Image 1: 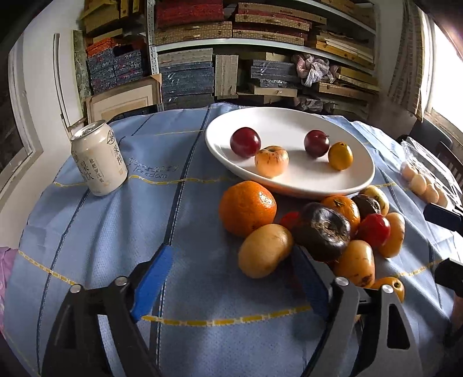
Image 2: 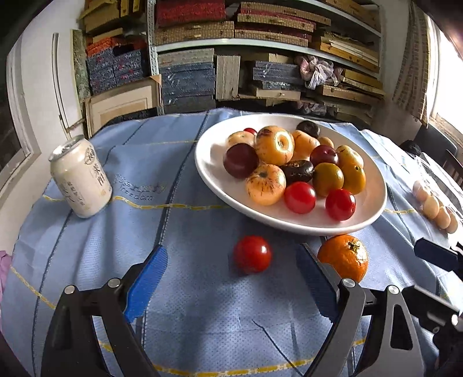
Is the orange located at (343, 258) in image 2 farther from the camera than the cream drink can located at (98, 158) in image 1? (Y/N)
N
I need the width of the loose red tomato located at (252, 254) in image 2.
1.1 inches
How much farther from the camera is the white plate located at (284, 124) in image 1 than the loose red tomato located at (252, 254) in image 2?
7.7 inches
